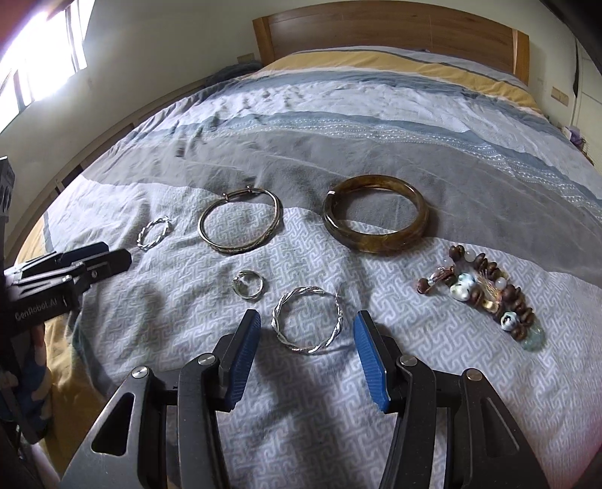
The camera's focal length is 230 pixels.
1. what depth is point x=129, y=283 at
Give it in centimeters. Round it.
15 centimeters or so.
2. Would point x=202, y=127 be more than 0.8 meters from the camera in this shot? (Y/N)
N
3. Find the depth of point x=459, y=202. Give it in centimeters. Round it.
Point x=459, y=202 sits about 15 centimeters away.
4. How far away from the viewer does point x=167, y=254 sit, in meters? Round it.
The depth is 0.16 meters.
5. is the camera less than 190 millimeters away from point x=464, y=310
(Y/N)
Y
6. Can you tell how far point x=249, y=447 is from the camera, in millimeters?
It's 78 millimeters away.
